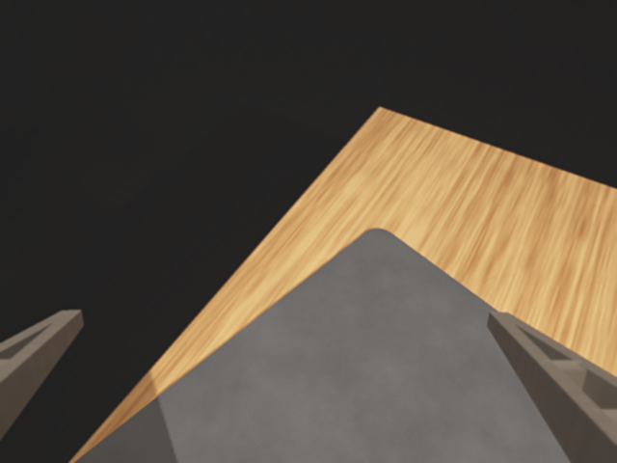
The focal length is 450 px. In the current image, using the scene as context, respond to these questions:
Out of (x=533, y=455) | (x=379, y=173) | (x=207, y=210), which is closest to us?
(x=533, y=455)

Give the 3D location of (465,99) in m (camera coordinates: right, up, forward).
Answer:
(0.707, 0.594, 2.044)

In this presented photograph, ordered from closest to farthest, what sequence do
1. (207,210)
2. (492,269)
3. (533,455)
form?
1. (533,455)
2. (492,269)
3. (207,210)

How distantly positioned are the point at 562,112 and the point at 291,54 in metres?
1.297

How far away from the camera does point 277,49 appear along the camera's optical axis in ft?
7.663

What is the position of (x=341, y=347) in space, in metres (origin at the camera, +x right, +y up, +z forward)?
(0.026, -0.090, 0.349)

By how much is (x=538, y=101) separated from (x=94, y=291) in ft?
6.444

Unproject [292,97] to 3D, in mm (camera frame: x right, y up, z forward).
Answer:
(-73, 610, 2068)

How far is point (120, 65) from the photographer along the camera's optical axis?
2258mm

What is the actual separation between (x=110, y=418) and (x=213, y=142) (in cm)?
165.5

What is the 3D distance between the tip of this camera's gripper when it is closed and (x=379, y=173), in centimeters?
38.2

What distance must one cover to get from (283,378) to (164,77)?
2145 millimetres

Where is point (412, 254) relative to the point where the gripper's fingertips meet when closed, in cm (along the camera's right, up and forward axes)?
(9.8, 0.1, 29.5)

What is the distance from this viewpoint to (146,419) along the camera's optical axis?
31.7 centimetres

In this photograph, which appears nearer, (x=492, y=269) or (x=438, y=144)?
(x=492, y=269)

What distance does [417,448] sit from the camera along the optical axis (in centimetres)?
30.3

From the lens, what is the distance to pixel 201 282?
1.443 m

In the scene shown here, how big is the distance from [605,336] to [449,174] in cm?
20.3

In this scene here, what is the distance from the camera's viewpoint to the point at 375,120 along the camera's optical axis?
0.531 m

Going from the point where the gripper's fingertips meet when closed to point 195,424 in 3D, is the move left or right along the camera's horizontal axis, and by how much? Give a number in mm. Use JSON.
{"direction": "left", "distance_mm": 73}

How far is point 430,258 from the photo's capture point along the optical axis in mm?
404

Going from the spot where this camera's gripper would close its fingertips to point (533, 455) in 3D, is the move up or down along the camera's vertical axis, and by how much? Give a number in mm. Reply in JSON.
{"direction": "down", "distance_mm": 127}

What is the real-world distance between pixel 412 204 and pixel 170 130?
1684 millimetres

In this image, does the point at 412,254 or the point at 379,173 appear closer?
the point at 412,254

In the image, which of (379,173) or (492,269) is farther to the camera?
(379,173)

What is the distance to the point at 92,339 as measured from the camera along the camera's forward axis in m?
1.323

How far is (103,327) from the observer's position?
1.346 meters
